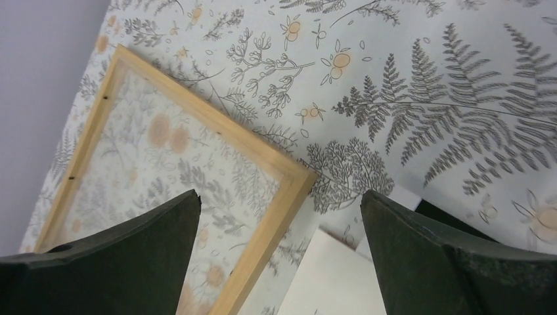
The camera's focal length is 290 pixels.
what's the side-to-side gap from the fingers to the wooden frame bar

12 millimeters to the right, more or less.

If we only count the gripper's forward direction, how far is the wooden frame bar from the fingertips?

Roughly 41 millimeters ahead of the tips.

